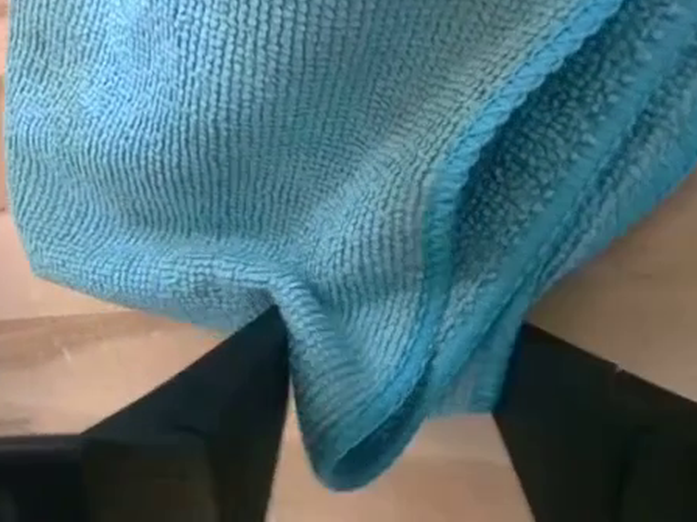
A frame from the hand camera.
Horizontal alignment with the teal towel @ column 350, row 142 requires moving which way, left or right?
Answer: Left
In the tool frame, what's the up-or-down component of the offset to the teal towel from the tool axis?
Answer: 40 mm up
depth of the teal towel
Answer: 91 mm
